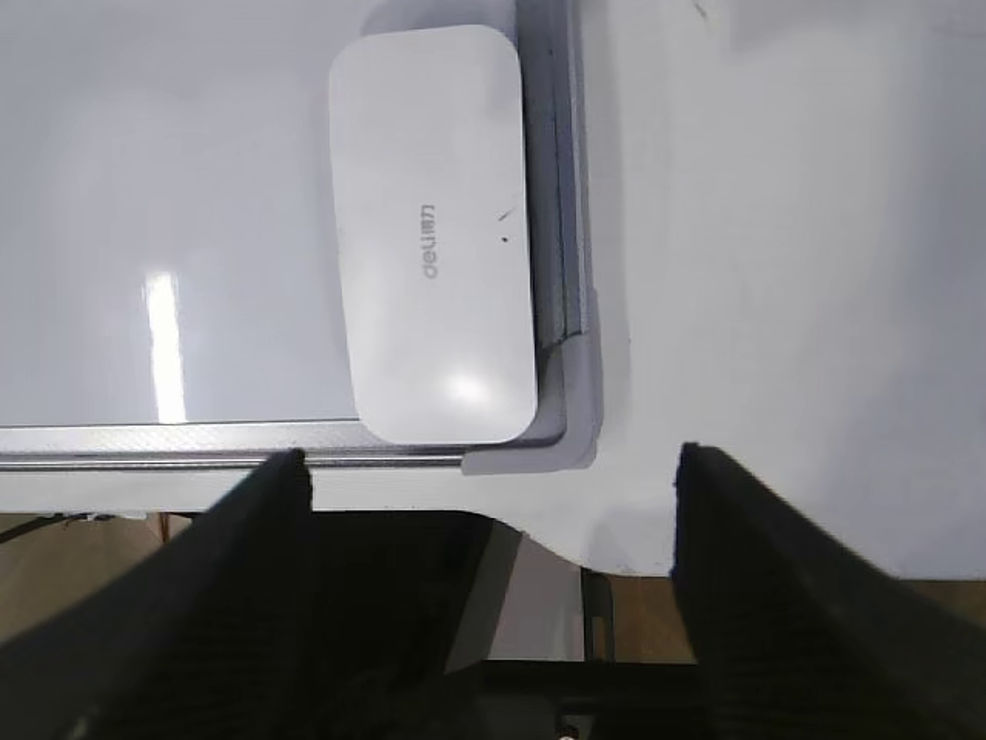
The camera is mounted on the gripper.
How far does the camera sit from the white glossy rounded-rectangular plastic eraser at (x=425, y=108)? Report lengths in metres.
0.232 metres
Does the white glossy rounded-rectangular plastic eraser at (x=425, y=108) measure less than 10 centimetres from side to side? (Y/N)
Y
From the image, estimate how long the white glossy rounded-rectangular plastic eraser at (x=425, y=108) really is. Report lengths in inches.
5.1 inches
